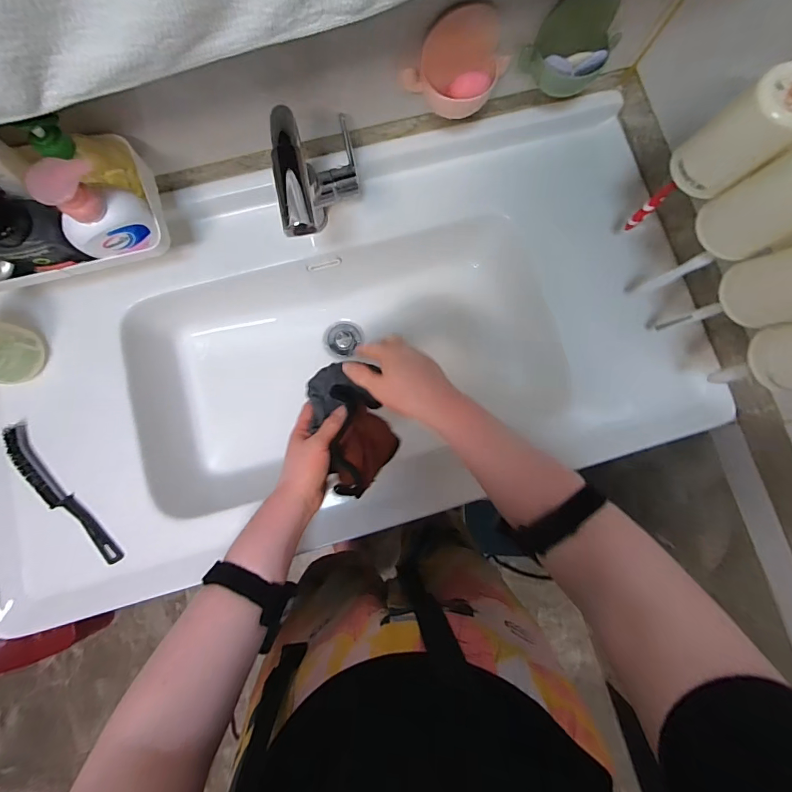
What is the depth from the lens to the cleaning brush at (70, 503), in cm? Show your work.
Edge pixels: (5, 428), (111, 564)
Physical span across the line of sight ≈ 22.9 cm
Apparent span = √((111 - 5)² + (564 - 428)²) = 172 px
Focal length ≈ 410 px
Depth = focal length × physical span / apparent span = 410 × 22.9 / 172 = 54.6 cm
